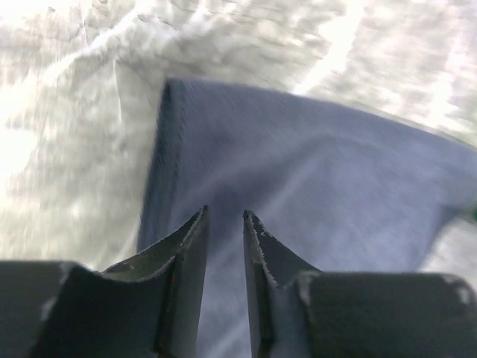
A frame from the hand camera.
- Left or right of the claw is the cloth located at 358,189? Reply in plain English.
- Relative to the end effector, the cloth located at 358,189 falls on the right.
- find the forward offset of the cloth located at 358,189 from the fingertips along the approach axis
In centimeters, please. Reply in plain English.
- The forward offset of the cloth located at 358,189 from the gripper's fingertips along the approach axis is 6.0 centimeters.
